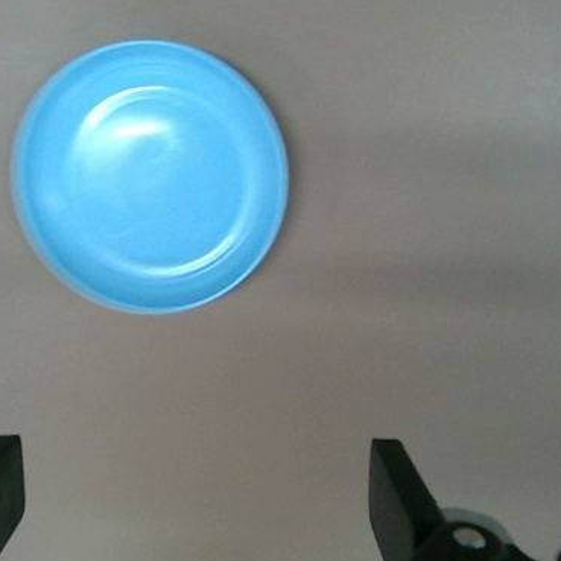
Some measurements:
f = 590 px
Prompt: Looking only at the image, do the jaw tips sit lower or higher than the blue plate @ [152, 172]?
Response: Lower.

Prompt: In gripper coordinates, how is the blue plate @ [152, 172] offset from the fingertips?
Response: Left 2.0 in, up 3.7 in, forward 11.6 in.

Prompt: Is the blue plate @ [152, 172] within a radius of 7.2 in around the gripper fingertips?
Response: No.

